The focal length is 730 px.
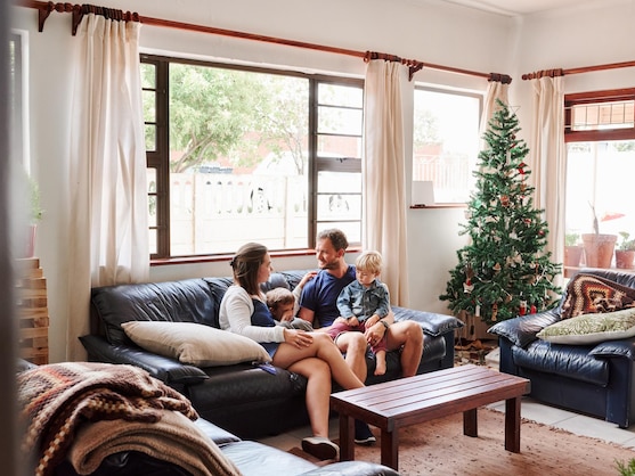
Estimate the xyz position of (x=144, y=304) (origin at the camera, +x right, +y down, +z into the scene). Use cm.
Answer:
(-98, 38, 410)

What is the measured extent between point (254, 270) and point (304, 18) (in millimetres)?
2094

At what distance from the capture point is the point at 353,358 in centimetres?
406

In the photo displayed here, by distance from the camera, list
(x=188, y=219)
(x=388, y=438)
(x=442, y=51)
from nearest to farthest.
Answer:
1. (x=388, y=438)
2. (x=188, y=219)
3. (x=442, y=51)

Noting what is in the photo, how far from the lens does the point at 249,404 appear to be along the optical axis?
3.65 metres

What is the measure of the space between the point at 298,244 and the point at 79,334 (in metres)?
2.02

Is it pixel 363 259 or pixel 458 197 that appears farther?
pixel 458 197

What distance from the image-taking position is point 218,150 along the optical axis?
263 inches

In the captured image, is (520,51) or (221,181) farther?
(520,51)

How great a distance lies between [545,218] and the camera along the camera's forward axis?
6484 mm

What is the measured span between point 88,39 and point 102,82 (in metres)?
0.25

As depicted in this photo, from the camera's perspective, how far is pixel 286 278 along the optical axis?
4.93m

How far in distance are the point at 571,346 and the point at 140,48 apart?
10.5 feet

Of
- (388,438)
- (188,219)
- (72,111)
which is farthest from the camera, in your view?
(188,219)

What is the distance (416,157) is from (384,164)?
2.69ft

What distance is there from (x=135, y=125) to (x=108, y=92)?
0.80ft

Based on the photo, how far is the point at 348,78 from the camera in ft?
18.6

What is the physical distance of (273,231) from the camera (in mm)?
5721

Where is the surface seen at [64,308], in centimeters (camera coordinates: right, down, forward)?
(-147, 41, 423)

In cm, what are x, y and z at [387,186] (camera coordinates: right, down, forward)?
(54, -40, 566)

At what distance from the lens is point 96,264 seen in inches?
169

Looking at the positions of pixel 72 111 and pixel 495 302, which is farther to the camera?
pixel 495 302

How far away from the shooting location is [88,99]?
415 centimetres
